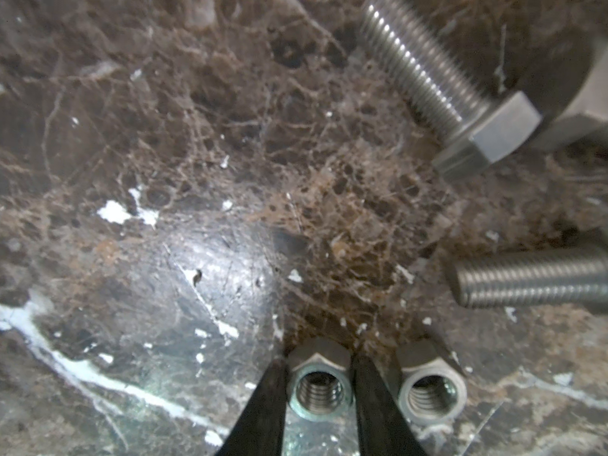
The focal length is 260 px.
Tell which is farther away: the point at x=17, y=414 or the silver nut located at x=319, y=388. The point at x=17, y=414
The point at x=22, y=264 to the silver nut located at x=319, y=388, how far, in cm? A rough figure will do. Approx. 12 cm
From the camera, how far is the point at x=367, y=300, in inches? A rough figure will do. Approx. 4 in
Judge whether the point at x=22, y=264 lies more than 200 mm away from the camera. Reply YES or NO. NO
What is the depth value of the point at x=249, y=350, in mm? Approx. 103 mm
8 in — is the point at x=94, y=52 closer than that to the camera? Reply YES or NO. YES
